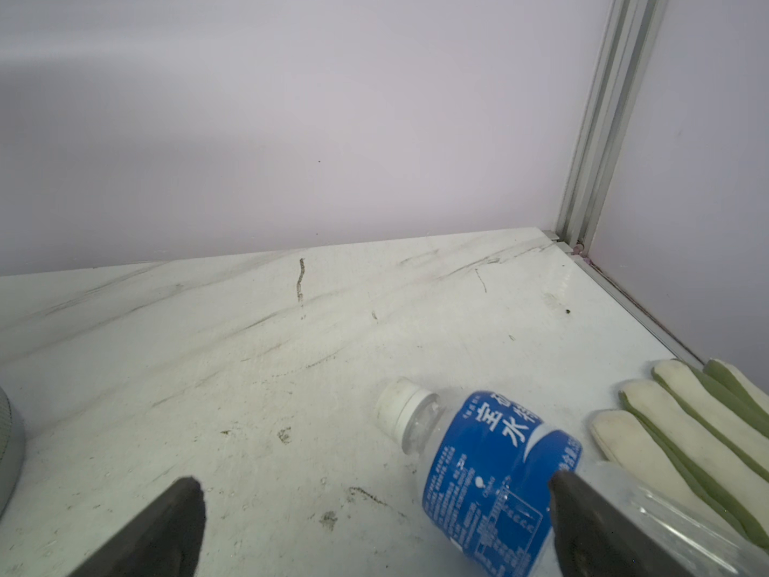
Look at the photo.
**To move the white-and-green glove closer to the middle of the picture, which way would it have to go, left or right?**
left

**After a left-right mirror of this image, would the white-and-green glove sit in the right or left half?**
left

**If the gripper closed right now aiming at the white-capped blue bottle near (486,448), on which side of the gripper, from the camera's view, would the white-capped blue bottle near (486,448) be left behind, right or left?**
right

